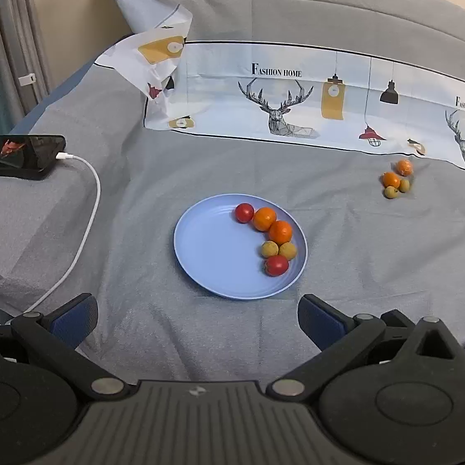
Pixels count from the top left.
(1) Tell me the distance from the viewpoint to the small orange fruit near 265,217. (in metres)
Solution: 0.47 m.
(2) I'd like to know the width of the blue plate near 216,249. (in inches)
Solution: 8 in.
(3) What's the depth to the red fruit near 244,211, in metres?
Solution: 0.49 m.
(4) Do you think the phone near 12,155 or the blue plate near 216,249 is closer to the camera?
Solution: The phone.
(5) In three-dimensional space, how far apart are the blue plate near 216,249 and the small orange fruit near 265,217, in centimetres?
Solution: 9 cm.
